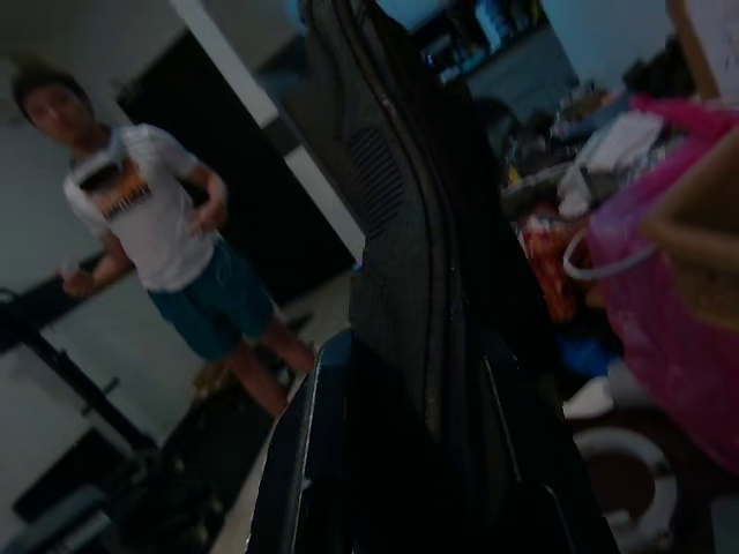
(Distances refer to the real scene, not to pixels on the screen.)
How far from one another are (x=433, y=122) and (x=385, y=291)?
0.042 metres

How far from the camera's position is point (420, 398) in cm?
8.2

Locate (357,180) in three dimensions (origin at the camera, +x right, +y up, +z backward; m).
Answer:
(-0.003, 0.023, -0.116)

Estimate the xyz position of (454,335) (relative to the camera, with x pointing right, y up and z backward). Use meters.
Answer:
(0.015, -0.012, -0.086)

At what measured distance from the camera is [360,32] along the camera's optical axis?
0.364 feet

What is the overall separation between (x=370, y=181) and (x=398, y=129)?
14mm

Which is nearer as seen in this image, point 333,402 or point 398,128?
point 333,402

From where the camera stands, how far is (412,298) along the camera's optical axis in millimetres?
95

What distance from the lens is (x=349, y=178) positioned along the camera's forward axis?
4.70 inches

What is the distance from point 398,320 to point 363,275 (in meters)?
0.019

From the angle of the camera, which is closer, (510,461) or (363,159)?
(510,461)

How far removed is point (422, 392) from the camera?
0.271ft

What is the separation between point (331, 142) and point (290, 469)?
83mm

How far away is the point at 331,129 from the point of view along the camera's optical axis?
12.1 centimetres

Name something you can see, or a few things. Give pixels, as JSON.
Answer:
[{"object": "person", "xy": [150, 230]}]

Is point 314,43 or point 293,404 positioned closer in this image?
point 293,404

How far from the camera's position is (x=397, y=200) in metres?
0.106

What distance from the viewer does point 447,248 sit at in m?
0.096
